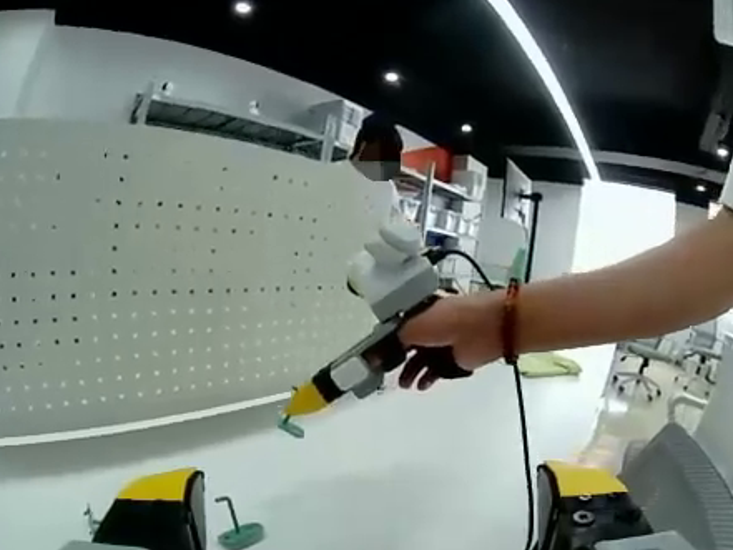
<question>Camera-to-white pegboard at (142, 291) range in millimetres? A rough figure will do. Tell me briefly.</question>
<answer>Around 354 mm.</answer>
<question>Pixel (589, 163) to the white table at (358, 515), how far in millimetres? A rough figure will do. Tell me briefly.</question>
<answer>Straight line: 5388 mm.</answer>
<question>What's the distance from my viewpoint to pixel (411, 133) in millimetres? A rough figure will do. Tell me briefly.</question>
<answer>About 4794 mm.</answer>
